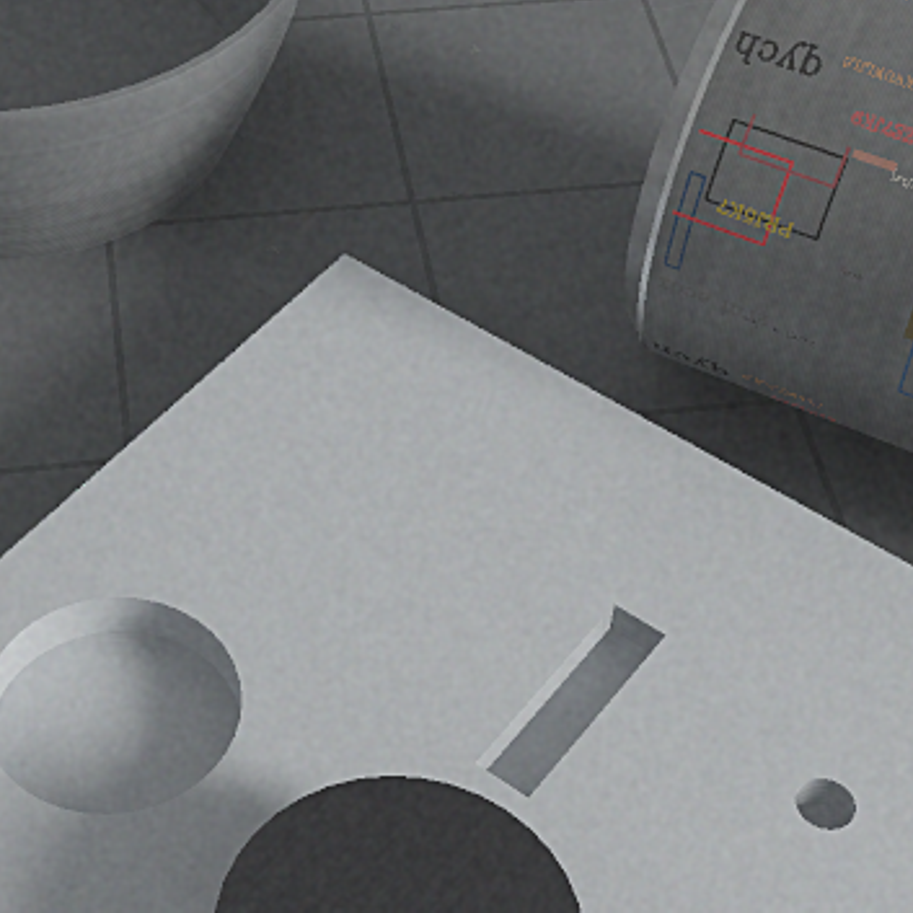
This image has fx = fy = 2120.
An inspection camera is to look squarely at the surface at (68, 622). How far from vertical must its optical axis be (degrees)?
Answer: 89
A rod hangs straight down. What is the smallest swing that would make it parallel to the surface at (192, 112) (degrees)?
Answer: 17
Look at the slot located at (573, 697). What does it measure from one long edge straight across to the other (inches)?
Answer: 0.3
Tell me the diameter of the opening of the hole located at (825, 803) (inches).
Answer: 0.3
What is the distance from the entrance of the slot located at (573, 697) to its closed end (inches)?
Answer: 0.2
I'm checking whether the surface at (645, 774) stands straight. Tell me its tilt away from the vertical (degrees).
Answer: 90
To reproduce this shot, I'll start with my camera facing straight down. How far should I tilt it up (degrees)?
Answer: 41
